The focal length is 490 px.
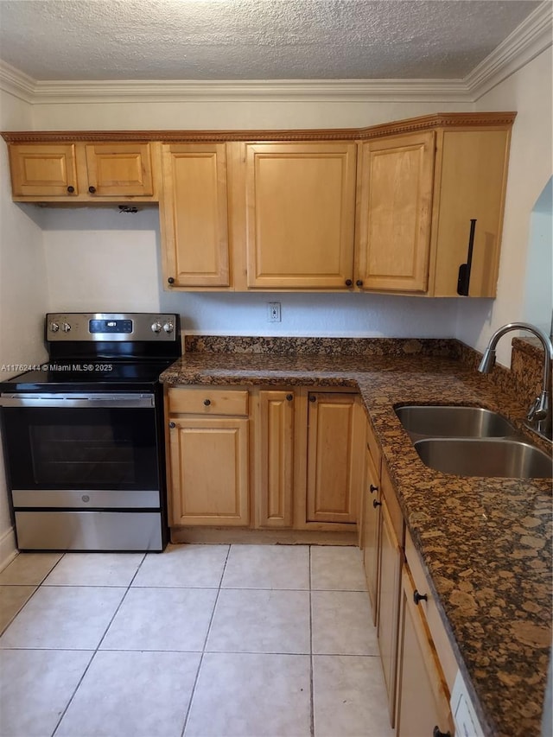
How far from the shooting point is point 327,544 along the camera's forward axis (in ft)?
8.50

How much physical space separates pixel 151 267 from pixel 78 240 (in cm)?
45

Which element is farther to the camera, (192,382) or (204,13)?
(192,382)

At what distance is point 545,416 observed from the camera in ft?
4.98

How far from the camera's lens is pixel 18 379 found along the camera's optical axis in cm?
244

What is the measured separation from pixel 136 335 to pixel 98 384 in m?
0.53

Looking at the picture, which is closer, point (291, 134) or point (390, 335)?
point (291, 134)

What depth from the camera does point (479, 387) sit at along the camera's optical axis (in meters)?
2.19

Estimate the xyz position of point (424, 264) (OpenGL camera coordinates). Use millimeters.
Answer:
(691, 484, -2285)

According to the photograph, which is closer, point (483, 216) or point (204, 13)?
point (204, 13)

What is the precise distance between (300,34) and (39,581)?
8.77 ft

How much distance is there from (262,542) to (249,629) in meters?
0.62

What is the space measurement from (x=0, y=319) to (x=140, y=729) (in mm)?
1883

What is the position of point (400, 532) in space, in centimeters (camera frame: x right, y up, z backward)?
(35, -46, -137)

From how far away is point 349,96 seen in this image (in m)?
2.60

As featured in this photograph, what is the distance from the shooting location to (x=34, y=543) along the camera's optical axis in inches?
98.9

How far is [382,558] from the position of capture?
5.57ft

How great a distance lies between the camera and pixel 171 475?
2.51 metres

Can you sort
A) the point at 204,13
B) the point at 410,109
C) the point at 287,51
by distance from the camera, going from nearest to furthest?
1. the point at 204,13
2. the point at 287,51
3. the point at 410,109

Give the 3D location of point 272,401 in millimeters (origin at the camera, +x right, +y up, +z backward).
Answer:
(-19, -161, -2408)

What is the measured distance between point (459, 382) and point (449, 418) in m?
0.36

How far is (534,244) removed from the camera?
196 centimetres

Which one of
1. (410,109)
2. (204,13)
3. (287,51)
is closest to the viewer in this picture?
(204,13)
